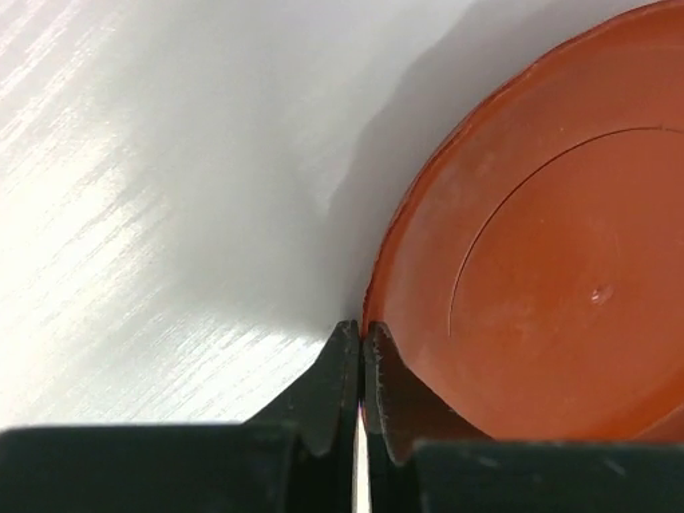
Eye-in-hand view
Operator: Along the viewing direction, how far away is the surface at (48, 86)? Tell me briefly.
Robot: About 0.11 m.
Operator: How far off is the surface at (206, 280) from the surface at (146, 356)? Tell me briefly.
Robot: ~0.03 m
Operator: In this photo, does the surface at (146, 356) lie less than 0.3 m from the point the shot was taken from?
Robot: yes
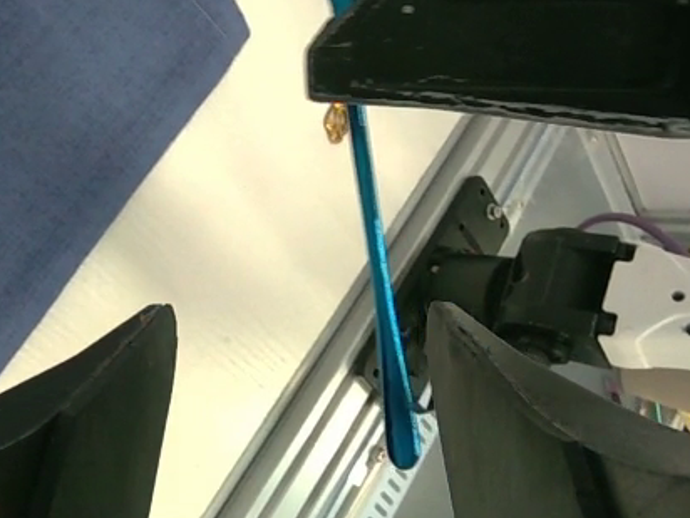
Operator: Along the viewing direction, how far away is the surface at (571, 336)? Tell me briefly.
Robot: About 0.40 m.
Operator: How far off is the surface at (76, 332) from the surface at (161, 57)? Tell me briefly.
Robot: ~0.15 m
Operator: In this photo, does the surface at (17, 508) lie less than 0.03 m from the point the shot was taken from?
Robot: no
